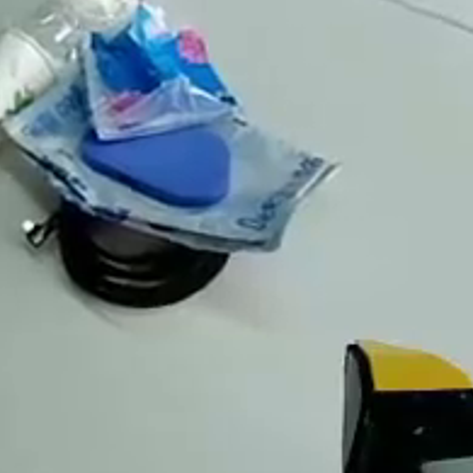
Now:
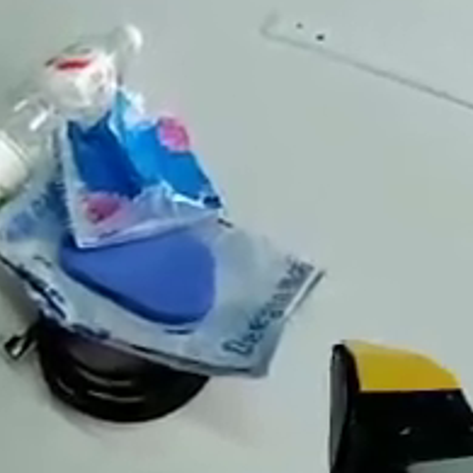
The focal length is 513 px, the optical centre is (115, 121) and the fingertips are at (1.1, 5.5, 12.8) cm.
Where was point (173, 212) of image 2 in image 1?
[190, 107]
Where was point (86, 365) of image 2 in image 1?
[106, 251]
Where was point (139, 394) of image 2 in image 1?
[157, 278]
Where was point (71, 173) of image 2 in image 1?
[94, 77]
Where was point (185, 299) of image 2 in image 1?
[201, 185]
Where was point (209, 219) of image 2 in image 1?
[225, 116]
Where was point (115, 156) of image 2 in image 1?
[136, 61]
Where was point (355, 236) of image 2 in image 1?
[366, 140]
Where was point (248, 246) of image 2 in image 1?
[263, 143]
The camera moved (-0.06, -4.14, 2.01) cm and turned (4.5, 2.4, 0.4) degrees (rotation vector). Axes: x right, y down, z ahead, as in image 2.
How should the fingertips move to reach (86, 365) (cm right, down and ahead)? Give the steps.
In image 1: (106, 251)
Lens distortion: too large to triangulate
Depth by eye ≈ 27.7 cm
Right of the camera ≈ -1.7 cm
Down from the camera ≈ 14.3 cm
From the fingertips = (right, down, depth) − fingertips = (-1.7, 14.3, 27.7) − (1.1, 5.5, 12.8) = (-2.8, 8.8, 14.9) cm
Between the fingers? no
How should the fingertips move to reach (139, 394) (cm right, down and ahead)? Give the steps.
In image 1: (157, 278)
Lens distortion: too large to triangulate
Depth by eye ≈ 26.1 cm
Right of the camera ≈ 1.4 cm
Down from the camera ≈ 15.5 cm
From the fingertips = (right, down, depth) − fingertips = (1.4, 15.5, 26.1) − (1.1, 5.5, 12.8) = (0.3, 10.0, 13.3) cm
Between the fingers? no
